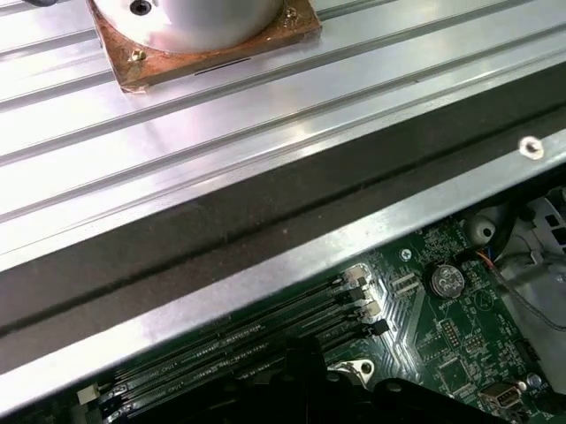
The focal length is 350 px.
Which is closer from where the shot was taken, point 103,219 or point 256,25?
point 103,219

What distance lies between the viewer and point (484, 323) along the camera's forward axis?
0.21 metres

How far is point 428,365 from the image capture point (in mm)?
197

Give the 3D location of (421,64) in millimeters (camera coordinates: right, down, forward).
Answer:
(111, -122, 279)

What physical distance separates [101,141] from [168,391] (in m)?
0.17

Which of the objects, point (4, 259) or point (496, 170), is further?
point (4, 259)

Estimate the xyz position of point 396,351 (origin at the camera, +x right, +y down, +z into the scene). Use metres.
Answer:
(0.064, 0.077, 0.197)

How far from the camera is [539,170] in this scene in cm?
6.4

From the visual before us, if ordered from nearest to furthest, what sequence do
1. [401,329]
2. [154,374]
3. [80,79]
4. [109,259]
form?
[109,259]
[154,374]
[401,329]
[80,79]

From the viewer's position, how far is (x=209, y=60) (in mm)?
253

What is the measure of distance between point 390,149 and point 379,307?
15.9 centimetres

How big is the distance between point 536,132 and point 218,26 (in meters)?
0.23

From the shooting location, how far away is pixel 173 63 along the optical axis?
0.25 m

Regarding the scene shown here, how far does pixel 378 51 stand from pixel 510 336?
225mm

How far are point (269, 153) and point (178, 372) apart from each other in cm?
14.8

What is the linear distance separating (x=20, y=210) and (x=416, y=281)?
0.25 m

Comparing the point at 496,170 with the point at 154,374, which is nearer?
the point at 496,170

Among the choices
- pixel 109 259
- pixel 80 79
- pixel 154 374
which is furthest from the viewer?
pixel 80 79

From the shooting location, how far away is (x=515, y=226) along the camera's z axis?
24.7 cm

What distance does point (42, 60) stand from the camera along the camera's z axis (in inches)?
9.79

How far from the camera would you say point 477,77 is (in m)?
0.28

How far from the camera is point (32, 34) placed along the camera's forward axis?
25.5cm

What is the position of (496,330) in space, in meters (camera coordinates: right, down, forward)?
(0.127, 0.068, 0.206)
